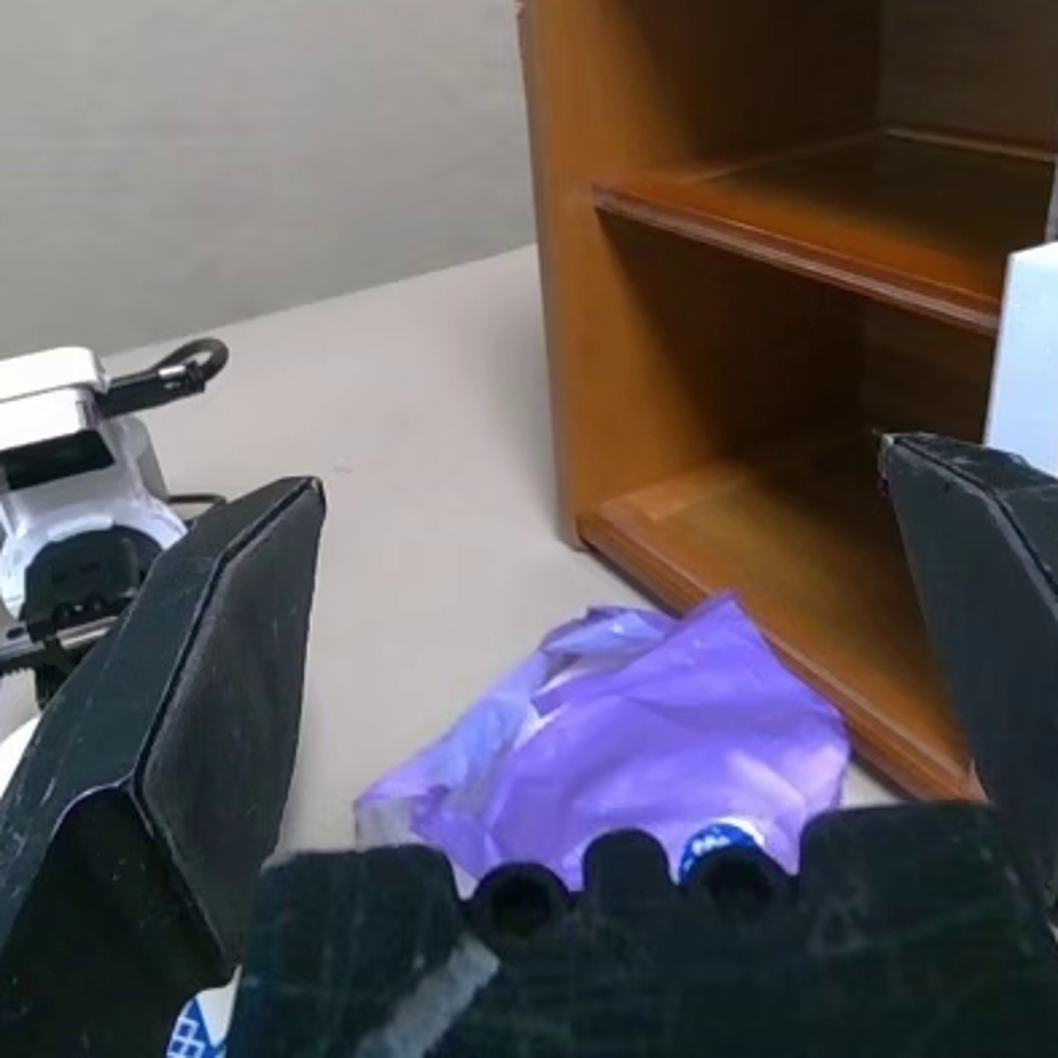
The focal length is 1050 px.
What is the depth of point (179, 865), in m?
0.07
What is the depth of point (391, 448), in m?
0.56
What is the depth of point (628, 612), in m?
0.30
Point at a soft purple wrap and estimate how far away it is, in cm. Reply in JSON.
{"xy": [660, 722], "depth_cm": 27.4}
